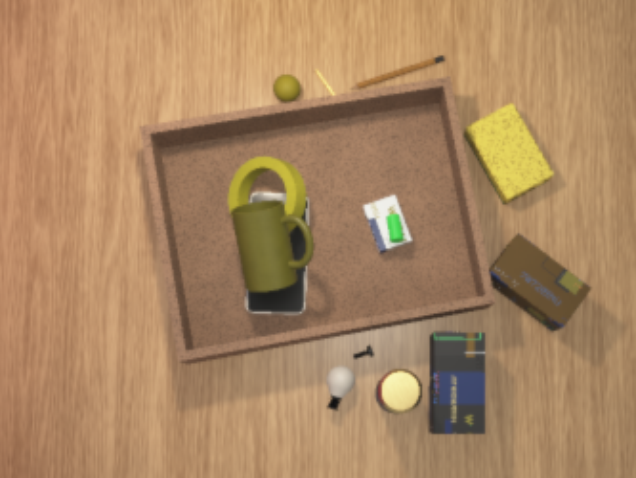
The mug at (x=268, y=245) appears at a camera distance of 1.2 meters.
The image puts the sponge at (x=508, y=153) at a depth of 1.3 meters.
From where the picture was taken, the box at (x=457, y=383) is about 1.2 meters away.
Measured from the camera, the can at (x=398, y=391) is 1.2 meters away.
The camera sees the surface at (x=245, y=2) at a depth of 1.4 meters.
From where the picture was taken, the surface at (x=274, y=224) is about 1.2 meters away.
The range from the camera to the surface at (x=176, y=366) is 1.3 meters.
